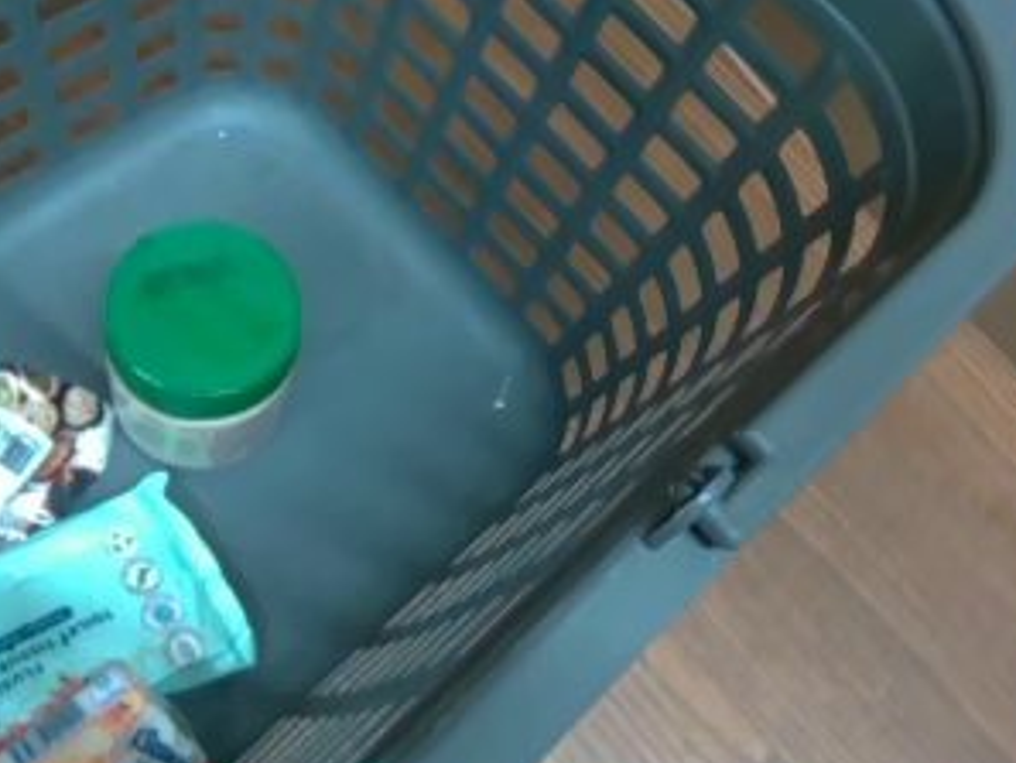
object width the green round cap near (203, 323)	6 cm.
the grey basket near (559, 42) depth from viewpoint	39 cm.
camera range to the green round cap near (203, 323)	38 cm.
